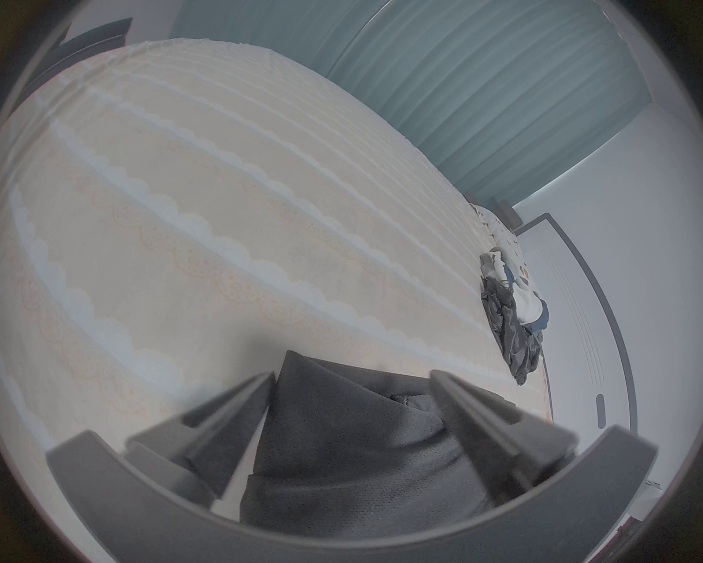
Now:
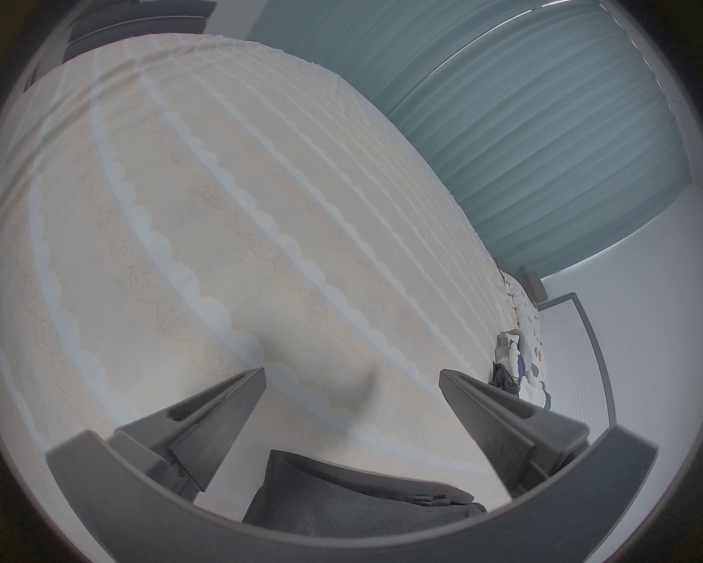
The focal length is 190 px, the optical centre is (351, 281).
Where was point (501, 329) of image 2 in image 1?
[482, 251]
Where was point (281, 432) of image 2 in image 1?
[281, 325]
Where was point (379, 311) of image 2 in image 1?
[354, 219]
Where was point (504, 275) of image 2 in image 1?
[475, 207]
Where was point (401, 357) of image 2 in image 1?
[387, 258]
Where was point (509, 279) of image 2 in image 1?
[481, 210]
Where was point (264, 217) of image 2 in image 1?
[229, 153]
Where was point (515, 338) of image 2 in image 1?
[497, 253]
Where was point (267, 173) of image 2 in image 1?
[224, 124]
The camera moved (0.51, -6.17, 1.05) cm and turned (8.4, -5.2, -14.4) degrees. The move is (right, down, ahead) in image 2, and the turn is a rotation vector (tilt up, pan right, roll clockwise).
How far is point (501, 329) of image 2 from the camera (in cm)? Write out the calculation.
In image 1: (482, 251)
Lens distortion: too large to triangulate
Depth ≈ 52.7 cm
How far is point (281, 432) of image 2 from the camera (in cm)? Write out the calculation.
In image 1: (281, 325)
Lens distortion: too large to triangulate
Depth ≈ 9.4 cm
